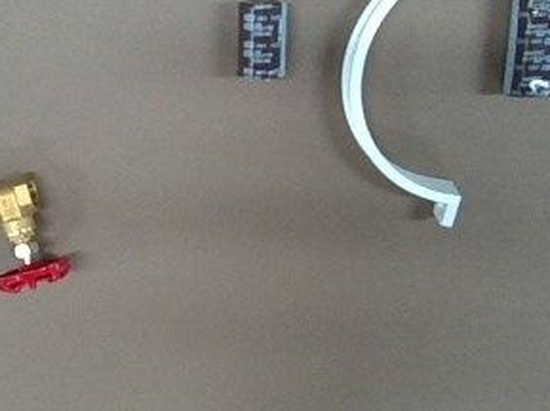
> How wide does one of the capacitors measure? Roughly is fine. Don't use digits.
Three centimetres
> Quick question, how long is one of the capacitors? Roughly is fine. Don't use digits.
Five centimetres
